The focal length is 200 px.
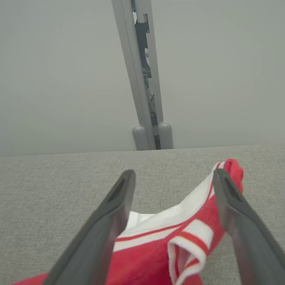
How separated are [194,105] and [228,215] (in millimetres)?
488

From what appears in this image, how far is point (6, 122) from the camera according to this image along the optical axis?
619mm

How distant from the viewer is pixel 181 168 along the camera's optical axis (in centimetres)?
26.1

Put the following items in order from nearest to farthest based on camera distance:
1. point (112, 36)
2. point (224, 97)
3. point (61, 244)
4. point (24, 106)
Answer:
point (61, 244) → point (112, 36) → point (224, 97) → point (24, 106)

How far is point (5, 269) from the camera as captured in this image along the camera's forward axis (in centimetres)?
18.8

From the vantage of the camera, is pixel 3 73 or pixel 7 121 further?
pixel 7 121

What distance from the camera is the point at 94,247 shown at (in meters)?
0.066

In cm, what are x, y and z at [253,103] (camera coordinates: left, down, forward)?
(-30.4, -10.8, 49.8)

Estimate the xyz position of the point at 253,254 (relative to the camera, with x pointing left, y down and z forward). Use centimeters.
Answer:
(-3.5, 3.6, 5.7)

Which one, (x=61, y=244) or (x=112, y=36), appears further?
(x=112, y=36)

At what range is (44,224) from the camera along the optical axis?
22.1 cm

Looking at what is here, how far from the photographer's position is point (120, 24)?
0.424 m

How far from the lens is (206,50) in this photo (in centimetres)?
43.5

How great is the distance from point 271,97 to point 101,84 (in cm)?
44.7

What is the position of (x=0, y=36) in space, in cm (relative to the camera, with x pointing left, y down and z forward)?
(30.8, -23.2, 46.3)

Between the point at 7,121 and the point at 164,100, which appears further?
the point at 7,121

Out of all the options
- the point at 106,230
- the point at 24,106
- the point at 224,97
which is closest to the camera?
the point at 106,230

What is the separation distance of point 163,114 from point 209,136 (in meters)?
0.166

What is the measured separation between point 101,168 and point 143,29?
32.4 cm

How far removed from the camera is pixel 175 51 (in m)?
0.449

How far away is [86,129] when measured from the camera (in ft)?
2.019

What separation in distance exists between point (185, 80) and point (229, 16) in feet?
0.554

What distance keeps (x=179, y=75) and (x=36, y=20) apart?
32.9 cm
